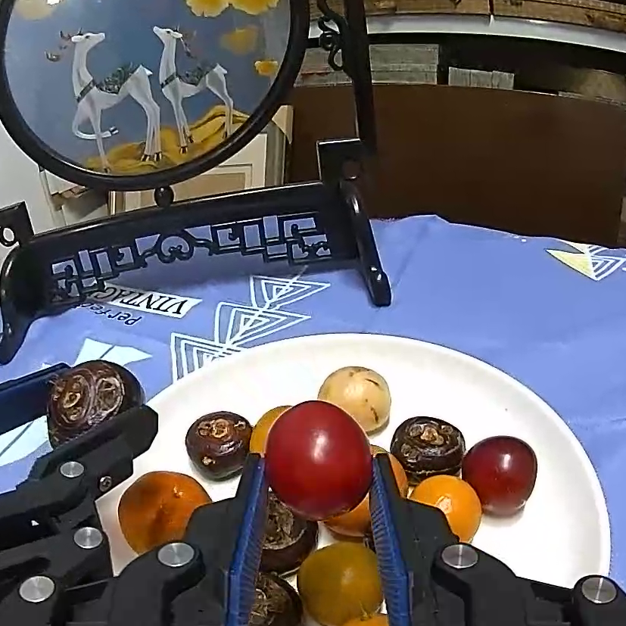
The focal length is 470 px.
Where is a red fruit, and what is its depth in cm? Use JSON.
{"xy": [318, 454], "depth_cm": 10.8}
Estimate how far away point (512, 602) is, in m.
0.062
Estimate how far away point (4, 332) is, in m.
0.386
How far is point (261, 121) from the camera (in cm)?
37.3
